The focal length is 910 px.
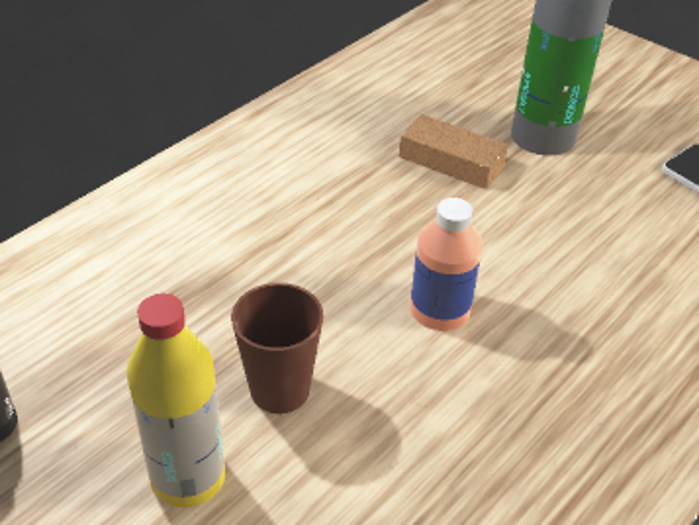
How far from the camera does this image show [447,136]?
3.358ft

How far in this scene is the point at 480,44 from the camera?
1226 mm

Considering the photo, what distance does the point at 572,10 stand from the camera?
92.9 centimetres

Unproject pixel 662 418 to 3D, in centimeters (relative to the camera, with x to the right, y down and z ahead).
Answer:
(26.9, 13.4, 79.0)

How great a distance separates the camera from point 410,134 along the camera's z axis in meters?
1.024

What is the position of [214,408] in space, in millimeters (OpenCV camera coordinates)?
(-98, 106, 660)

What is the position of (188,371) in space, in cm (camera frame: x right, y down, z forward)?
(-10.9, 7.4, 61.7)

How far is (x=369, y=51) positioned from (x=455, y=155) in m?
0.275

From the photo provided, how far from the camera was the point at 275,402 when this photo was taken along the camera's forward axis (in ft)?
2.509

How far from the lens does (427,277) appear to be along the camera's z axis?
0.815 meters

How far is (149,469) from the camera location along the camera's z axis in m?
0.693

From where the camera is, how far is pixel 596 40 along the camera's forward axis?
3.153 feet

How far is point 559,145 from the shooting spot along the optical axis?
3.431 ft
